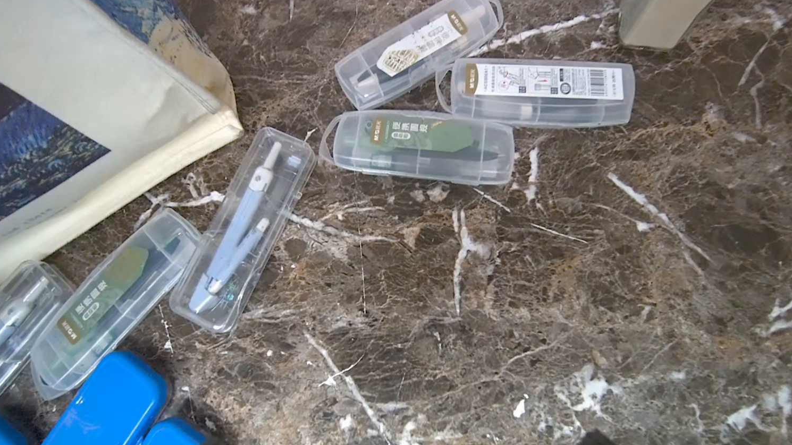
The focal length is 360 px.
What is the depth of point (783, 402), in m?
0.221
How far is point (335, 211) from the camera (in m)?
0.263
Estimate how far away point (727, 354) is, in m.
0.228
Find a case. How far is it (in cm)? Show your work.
Location: (419, 47)
Edge pixels: (406, 20), (436, 70)
Apparent span = √((436 − 406)² + (70 − 20)²) = 58 px
Actual span ≈ 4.5 cm
Distance from the camera = focal length × actual span / apparent span = 360 × 4.5 / 58 = 27.9 cm
